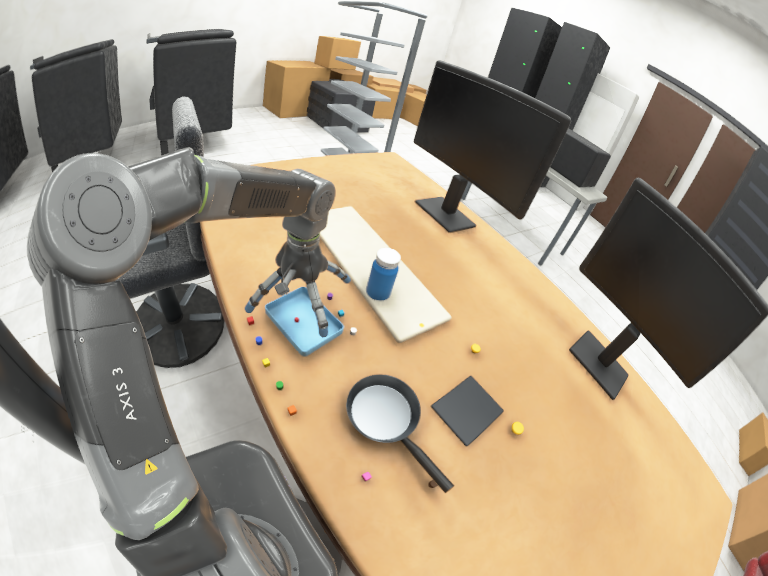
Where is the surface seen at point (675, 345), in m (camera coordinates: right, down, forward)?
(0.791, 0.156, 0.620)

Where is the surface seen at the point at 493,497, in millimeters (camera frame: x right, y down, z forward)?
(219, 420, 531)

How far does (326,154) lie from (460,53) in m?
4.45

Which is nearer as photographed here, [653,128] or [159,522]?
[159,522]

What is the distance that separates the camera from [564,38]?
2.74 m

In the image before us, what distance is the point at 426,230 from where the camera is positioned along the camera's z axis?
1.14 meters

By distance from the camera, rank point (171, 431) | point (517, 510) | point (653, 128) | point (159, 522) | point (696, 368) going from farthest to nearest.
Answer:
point (653, 128) → point (696, 368) → point (517, 510) → point (171, 431) → point (159, 522)

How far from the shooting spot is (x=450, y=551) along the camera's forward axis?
44.3 cm

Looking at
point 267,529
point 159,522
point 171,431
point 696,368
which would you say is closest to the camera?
point 159,522

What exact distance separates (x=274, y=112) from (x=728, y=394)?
681.5 centimetres

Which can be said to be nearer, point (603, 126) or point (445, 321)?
point (445, 321)

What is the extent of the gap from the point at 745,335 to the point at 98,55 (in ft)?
13.83

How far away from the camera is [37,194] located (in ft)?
6.07

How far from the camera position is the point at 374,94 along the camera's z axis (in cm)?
204.8

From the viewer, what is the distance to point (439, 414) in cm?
64.3

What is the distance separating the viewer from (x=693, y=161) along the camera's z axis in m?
2.52

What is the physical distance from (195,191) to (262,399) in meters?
0.46

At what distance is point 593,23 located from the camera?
2.82 metres

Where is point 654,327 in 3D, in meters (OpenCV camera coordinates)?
(0.744, 0.109, 0.671)

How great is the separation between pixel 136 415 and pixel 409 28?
6.32m

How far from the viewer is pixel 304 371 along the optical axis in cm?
65.6

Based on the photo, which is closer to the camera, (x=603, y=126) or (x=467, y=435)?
(x=467, y=435)

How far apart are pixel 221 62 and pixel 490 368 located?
10.659 feet
